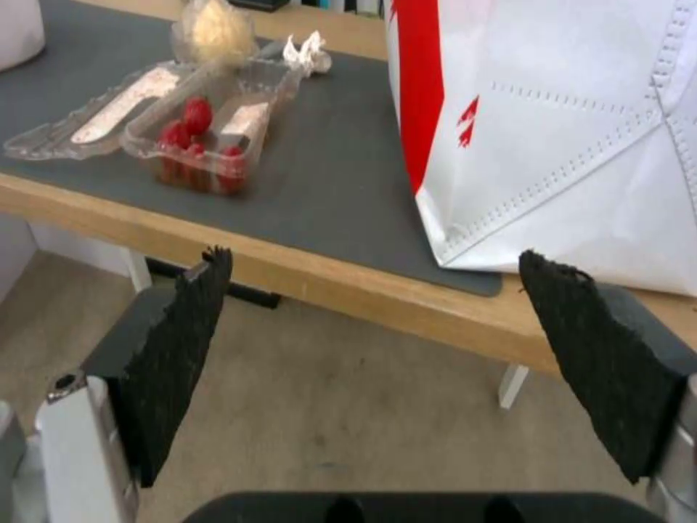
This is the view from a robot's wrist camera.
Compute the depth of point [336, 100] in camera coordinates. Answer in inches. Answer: 17.3 inches
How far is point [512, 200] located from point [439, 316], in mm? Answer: 72 millimetres
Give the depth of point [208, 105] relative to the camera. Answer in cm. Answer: 33.3 centimetres
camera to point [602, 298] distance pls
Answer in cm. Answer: 9.1 centimetres
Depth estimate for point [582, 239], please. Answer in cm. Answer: 23.2 centimetres
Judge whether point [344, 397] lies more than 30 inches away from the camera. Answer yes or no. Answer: yes
